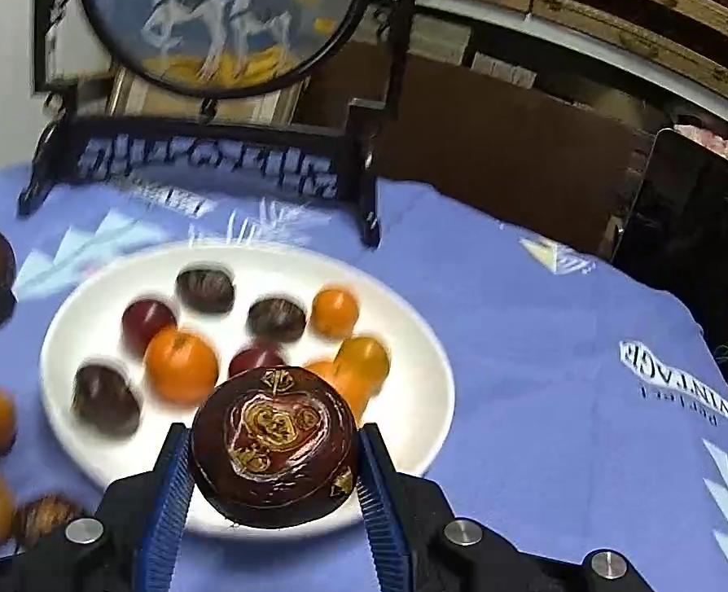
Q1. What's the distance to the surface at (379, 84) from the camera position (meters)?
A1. 1.184

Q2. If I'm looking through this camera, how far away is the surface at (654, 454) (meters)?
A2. 0.331

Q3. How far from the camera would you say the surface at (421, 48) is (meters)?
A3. 1.157

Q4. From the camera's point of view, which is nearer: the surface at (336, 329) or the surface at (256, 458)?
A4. surface at (256, 458)

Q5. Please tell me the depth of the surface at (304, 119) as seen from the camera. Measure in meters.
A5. 1.285

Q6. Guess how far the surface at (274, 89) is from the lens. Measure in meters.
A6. 0.491

